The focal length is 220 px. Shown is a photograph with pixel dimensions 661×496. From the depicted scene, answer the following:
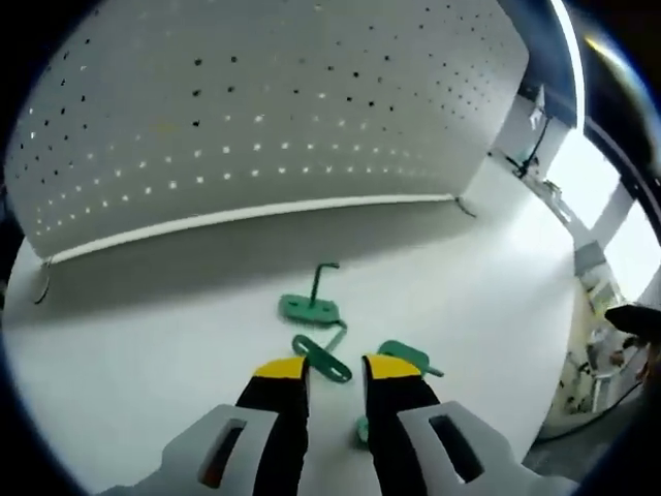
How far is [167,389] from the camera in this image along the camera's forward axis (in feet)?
0.303

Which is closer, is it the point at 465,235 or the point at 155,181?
the point at 155,181

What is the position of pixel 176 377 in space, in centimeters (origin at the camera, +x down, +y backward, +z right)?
(8.3, -10.0, -10.5)

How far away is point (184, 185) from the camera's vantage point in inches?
6.04

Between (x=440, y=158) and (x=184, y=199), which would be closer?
(x=184, y=199)

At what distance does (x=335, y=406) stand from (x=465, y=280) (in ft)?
0.664

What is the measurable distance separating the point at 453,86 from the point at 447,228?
0.204 m

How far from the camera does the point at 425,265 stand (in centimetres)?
22.9

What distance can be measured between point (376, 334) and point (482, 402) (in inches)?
5.01

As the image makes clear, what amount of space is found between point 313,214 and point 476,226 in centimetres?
29.2

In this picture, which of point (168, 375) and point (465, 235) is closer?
point (168, 375)

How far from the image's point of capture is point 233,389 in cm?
11.0

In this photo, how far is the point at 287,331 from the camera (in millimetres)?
148

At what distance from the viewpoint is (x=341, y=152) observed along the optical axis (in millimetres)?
205

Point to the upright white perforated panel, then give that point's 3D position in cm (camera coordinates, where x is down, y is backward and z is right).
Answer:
(258, 114), at (-10.9, -14.1, -5.9)

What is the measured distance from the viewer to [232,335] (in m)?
0.134

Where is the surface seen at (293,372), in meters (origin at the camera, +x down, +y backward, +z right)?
(0.054, -0.087, -0.018)

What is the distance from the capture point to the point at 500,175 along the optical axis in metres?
0.848
